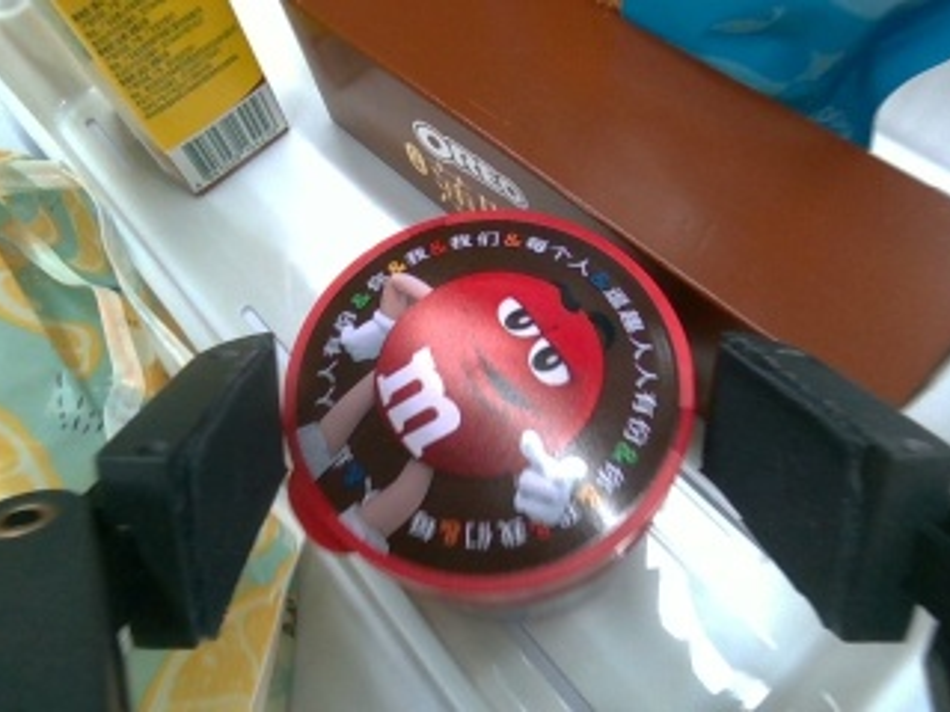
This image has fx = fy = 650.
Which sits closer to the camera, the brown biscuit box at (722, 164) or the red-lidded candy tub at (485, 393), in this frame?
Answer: red-lidded candy tub
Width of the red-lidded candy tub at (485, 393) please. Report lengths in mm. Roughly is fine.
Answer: 59
